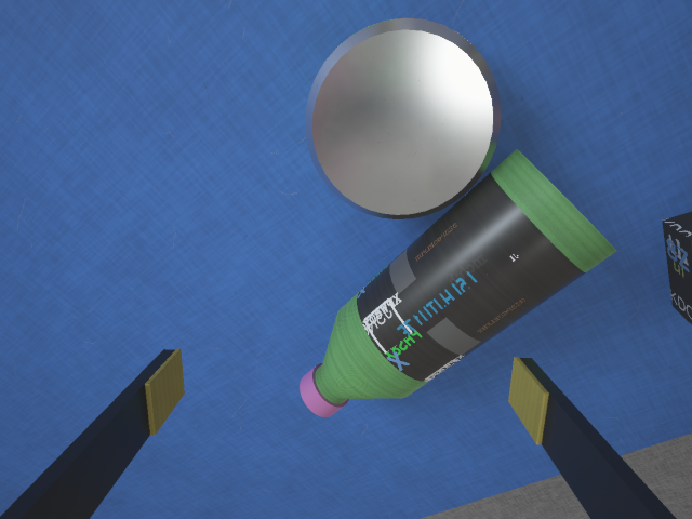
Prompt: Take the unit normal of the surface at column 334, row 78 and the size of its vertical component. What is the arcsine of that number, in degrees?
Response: 90

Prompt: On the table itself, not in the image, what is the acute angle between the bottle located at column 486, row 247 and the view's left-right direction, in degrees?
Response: 49

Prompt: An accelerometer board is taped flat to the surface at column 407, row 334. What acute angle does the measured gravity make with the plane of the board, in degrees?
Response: 68

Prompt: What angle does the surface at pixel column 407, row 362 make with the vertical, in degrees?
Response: 89

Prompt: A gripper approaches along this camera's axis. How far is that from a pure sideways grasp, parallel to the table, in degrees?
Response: 61

